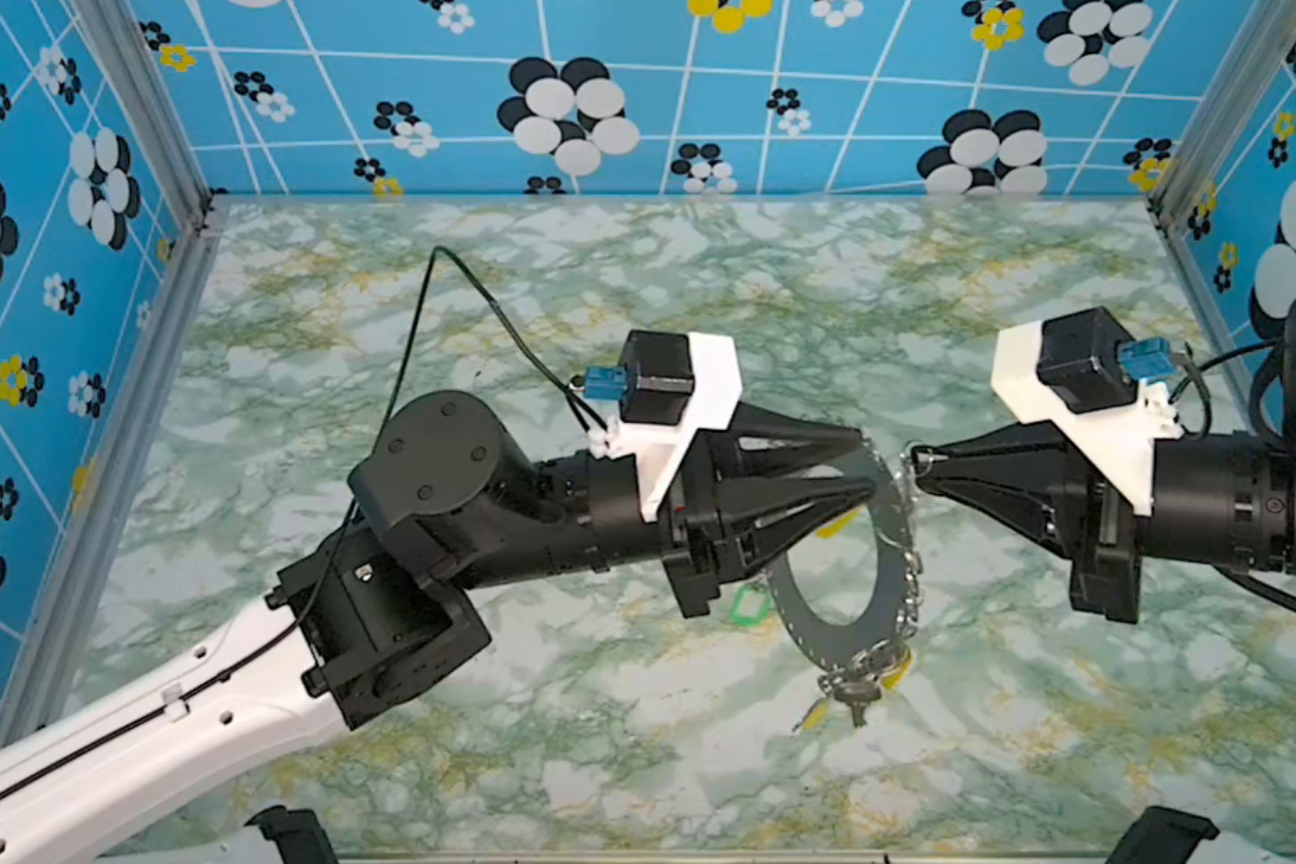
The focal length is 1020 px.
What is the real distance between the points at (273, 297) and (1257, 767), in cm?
102.5
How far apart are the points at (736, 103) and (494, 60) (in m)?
0.27
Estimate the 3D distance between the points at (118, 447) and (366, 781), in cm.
46.1
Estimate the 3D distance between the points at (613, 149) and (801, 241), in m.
0.24
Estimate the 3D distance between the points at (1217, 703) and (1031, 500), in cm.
56.6
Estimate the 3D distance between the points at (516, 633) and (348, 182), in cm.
61.0
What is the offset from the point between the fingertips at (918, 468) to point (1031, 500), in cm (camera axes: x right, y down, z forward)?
3.5, 0.5, -5.3
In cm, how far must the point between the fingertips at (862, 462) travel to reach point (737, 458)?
6.5
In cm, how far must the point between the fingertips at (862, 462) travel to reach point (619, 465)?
11.9
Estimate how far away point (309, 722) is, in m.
0.46
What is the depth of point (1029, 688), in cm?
86.7
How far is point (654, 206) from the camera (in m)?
1.22
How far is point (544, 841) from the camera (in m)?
0.80
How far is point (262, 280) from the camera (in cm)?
116.0
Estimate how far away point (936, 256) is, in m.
1.17
